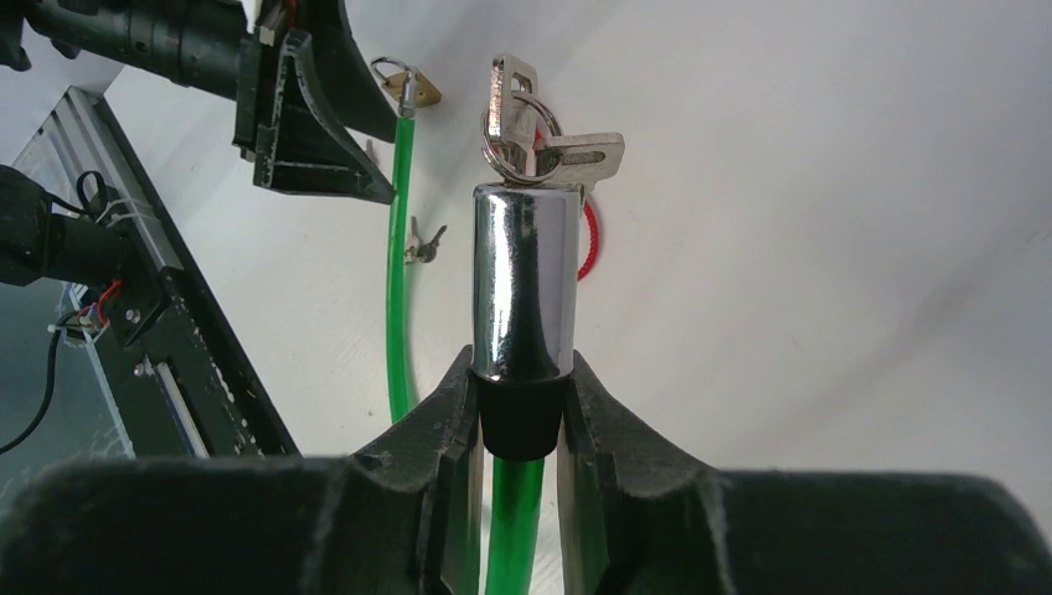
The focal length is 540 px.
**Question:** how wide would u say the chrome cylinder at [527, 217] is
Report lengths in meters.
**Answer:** Approximately 0.020m

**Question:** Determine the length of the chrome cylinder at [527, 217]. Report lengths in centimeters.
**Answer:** Approximately 3.8cm

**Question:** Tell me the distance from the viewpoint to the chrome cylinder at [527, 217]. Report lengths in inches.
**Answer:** Approximately 3.9in

